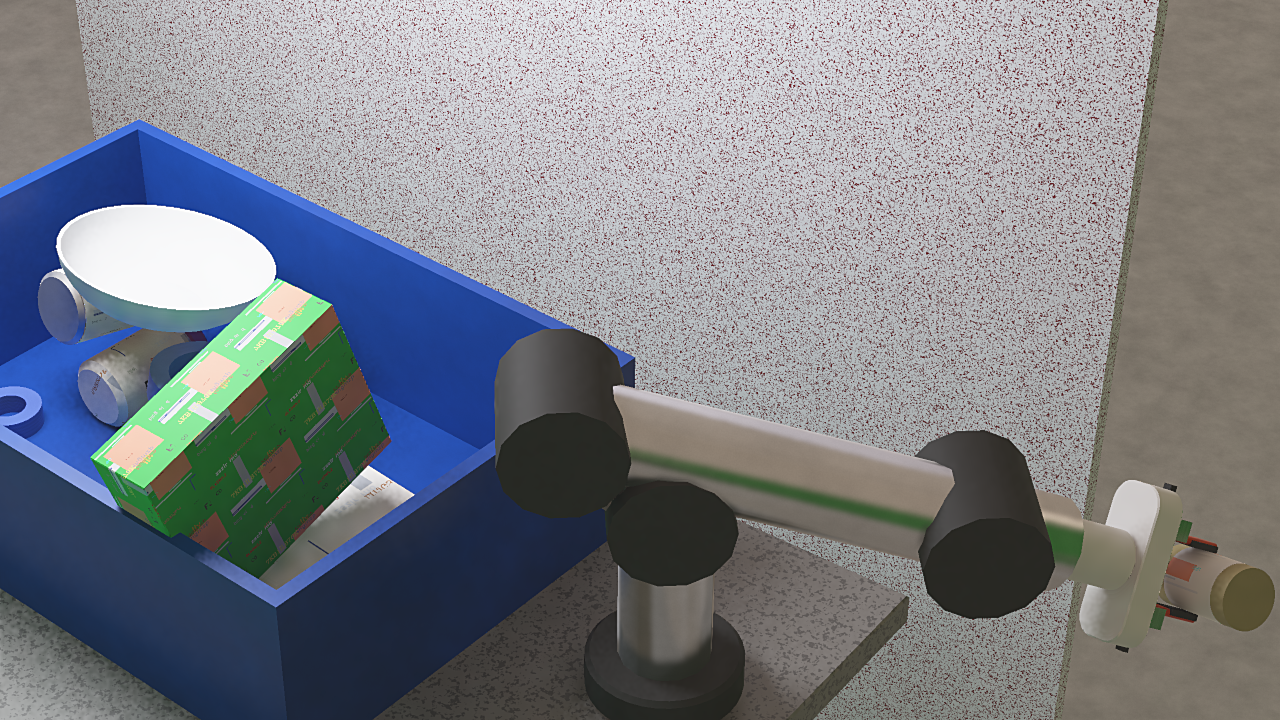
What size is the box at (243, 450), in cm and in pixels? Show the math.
Real size: about 20.5 cm
Edge pixels: (160, 531), (350, 349)
Apparent size = sqrt((350 - 160)^2 + (531 - 349)^2) = 263 px
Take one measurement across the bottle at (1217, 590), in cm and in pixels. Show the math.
Real size: about 4.8 cm
Edge pixels: (1208, 618), (1229, 558)
Apparent size = sqrt((1229 - 1208)^2 + (618 - 558)^2) = 64 px
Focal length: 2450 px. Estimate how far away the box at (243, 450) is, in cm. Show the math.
Depth = focal length * real size / apparent size = 2450 * 20.5 / 263 = 191.0 cm
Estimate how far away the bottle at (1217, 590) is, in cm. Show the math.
Depth = focal length * real size / apparent size = 2450 * 4.8 / 64 = 183.8 cm
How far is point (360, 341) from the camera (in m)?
2.199
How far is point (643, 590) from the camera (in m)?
1.823
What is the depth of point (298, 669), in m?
1.780
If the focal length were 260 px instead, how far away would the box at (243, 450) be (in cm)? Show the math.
Depth = focal length * real size / apparent size = 260 * 20.5 / 263 = 20.3 cm
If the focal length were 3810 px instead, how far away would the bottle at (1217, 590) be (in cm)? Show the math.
Depth = focal length * real size / apparent size = 3810 * 4.8 / 64 = 285.8 cm
